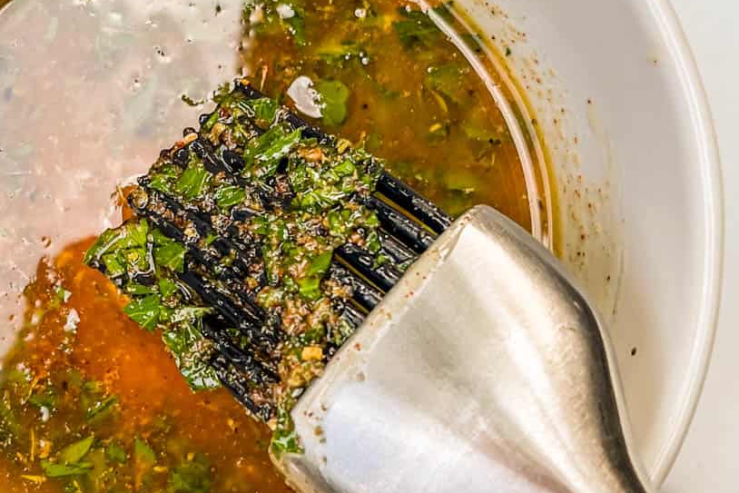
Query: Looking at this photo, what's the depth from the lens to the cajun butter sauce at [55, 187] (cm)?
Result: It's about 31.6 cm away.
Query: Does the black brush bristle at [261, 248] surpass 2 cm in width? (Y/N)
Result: Y
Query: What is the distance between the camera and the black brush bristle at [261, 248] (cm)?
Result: Looks like 28.6 cm.
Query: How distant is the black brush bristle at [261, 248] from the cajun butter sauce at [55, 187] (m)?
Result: Close to 0.045 m.
